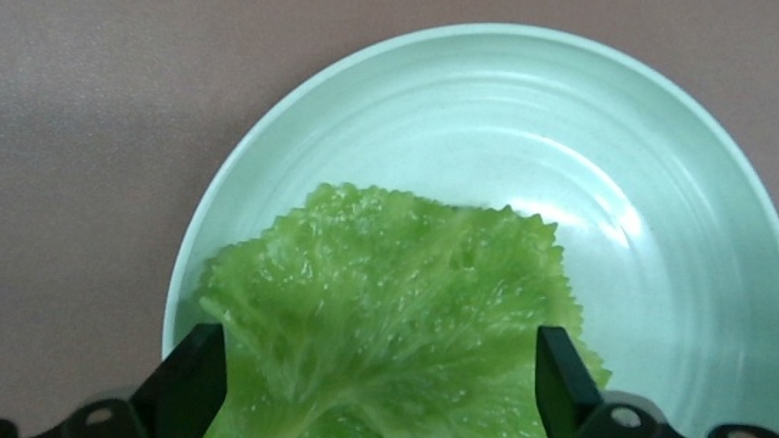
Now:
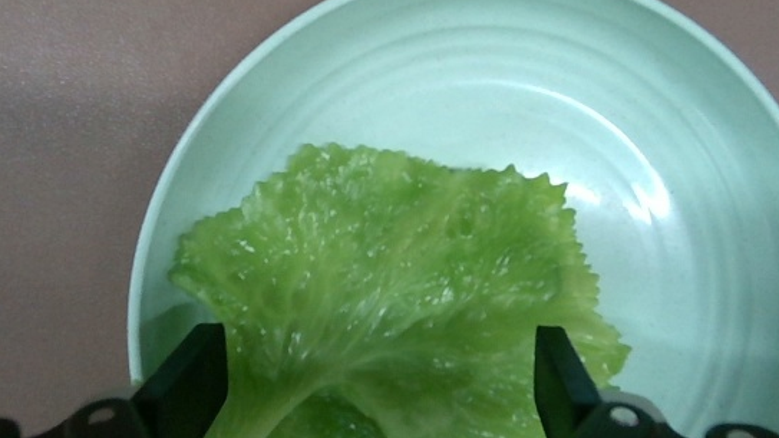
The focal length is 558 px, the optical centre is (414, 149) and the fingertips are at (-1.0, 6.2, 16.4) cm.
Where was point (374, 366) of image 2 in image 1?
[382, 387]
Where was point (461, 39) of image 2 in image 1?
[463, 90]
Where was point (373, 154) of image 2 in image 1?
[383, 194]
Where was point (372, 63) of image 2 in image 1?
[383, 110]
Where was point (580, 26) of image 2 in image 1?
[570, 81]
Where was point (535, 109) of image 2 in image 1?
[529, 153]
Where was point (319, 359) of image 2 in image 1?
[332, 380]
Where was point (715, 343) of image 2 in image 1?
[690, 363]
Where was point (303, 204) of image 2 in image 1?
[319, 238]
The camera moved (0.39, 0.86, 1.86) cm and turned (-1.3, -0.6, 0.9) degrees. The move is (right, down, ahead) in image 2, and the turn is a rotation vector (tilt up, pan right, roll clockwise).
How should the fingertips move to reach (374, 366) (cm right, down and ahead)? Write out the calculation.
Same point in image 1: (382, 387)
Lens distortion: small
With the camera's turn undone = (382, 387) rotated by (1.3, 0.6, -0.9) degrees = (392, 372)
Shift in x = 392 − 374 = 18 px
Pixels from centre = 392 − 414 = -22 px
Depth = (focal length × move right − pixels from centre × move ahead) / shift = (558 × 0.39 − (-22) × 1.86) / 18 = (217.62 − (-40.92)) / 18 = 258.54 / 18 = 14.4 cm
Right of the camera = (x − centre x) × depth / focal length = (374 − 414) × 14.4 / 558 = -1.0 cm
Down from the camera = (y − centre y) × depth / focal length = (366 − 149) × 14.4 / 558 = 5.6 cm
Offset = (right, down, depth) − fingertips = (-1.0, 5.6, 14.4) − (-1.0, 6.2, 16.4) = (0.0, -0.6, -2.0) cm
Between the fingers? yes
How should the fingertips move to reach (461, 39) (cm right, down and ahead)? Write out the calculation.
Same point in image 1: (463, 90)
Lens distortion: small
With the camera's turn undone = (463, 90) rotated by (1.3, 0.6, -0.9) degrees = (468, 76)
Shift in y = 76 − 39 = 37 px
Pixels from centre = 76 − 149 = -73 px
Depth = (focal length × move down − pixels from centre × move ahead) / shift = (558 × 0.86 − (-73) × 1.86) / 37 = (479.88 − (-135.78)) / 37 = 615.66 / 37 = 16.6 cm
Right of the camera = (x − centre x) × depth / focal length = (461 − 414) × 16.6 / 558 = 1.4 cm
Down from the camera = (y − centre y) × depth / focal length = (39 − 149) × 16.6 / 558 = -3.3 cm
Offset = (right, down, depth) − fingertips = (1.4, -3.3, 16.6) − (-1.0, 6.2, 16.4) = (2.4, -9.5, 0.2) cm
Between the fingers? no
